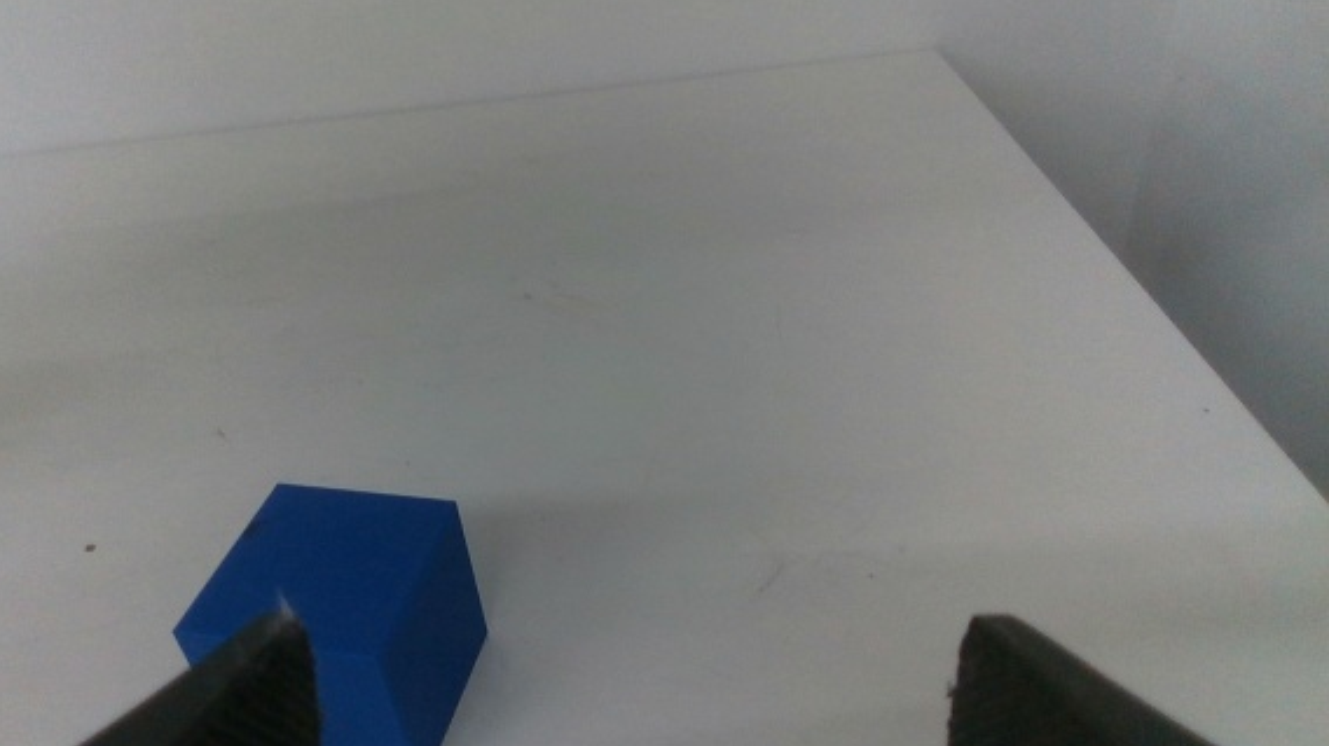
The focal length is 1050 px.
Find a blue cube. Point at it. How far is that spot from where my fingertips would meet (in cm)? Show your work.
Where the fingertips would meet: at (629, 692), depth ~ 11.9 cm
Blue cube: at (338, 625), depth ~ 22.7 cm
Forward = object depth - fingertip depth = 22.7 - 11.9 = 10.8 cm
Right of the fingertips ~ -5.6 cm
Down from the fingertips ~ 1.5 cm
Total distance = sqrt(forward**2 + right**2 + down**2) = sqrt(10.8**2 + (-5.6)**2 + 1.5**2) = 12.3 cm
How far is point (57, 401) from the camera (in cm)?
40.3
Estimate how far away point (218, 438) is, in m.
0.372
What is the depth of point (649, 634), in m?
0.280
